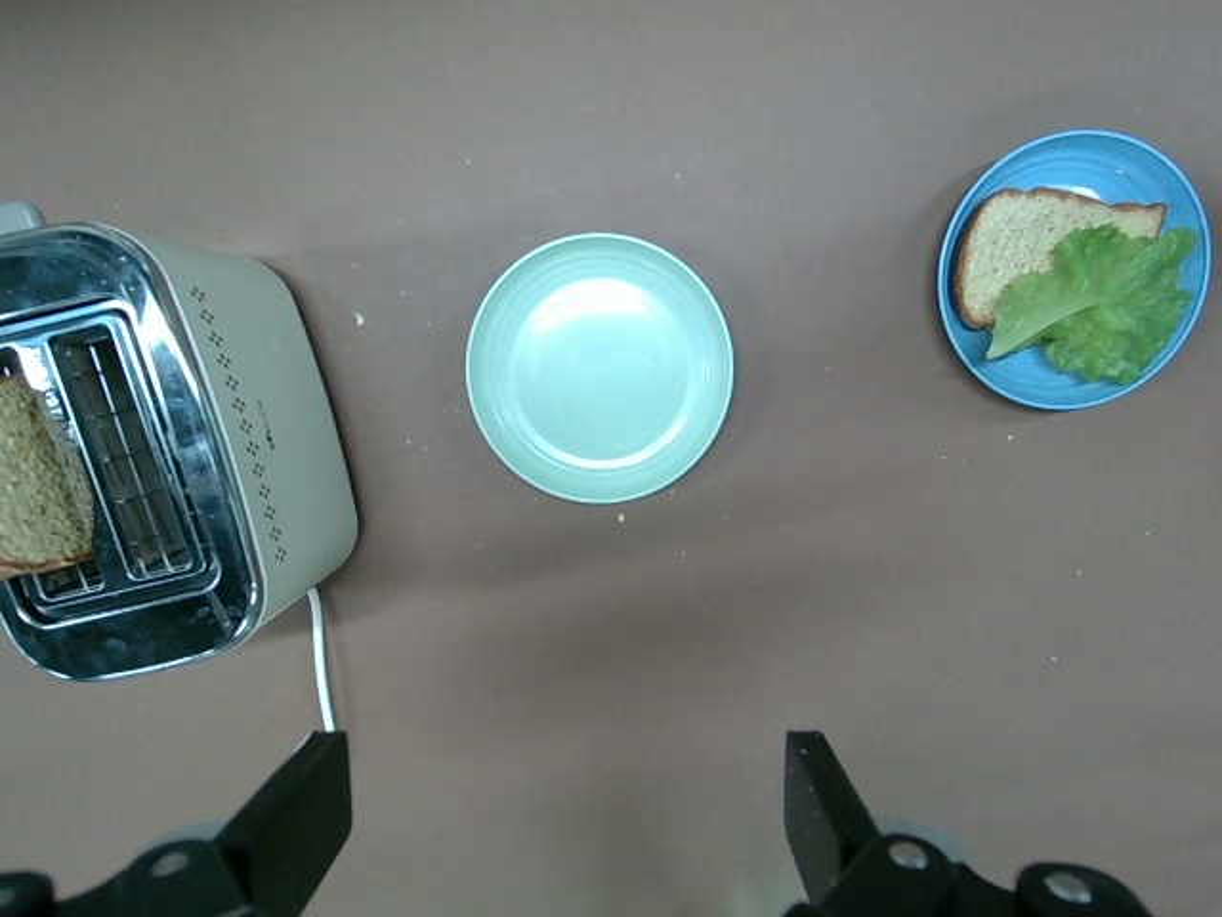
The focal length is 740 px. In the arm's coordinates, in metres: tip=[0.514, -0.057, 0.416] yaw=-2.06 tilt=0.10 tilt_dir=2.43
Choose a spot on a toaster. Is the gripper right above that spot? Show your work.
Toaster: pixel (167, 354)
Going straight down, the gripper lands at: (616, 444)
Error right in the picture ~ -0.235 m
Error up in the picture ~ 0.081 m
Picture right, in the arm's axes = (cos(yaw), sin(yaw)) = (cos(-2.06), sin(-2.06)) = (-0.470, -0.883)
Picture up, in the arm's axes = (-sin(yaw), cos(yaw)) = (0.883, -0.470)
Move = error right * picture right + error up * picture up = -0.235 * (-0.470, -0.883) + 0.081 * (0.883, -0.470) = (0.182, 0.169) m
Goal = tip + move = (0.514, -0.057) + (0.182, 0.169) = (0.696, 0.112) m
Length of the move = sqrt(0.182**2 + 0.169**2) = 0.248 m
Lined up (within 0.02 m)? 0.248 >= 0.02, so no
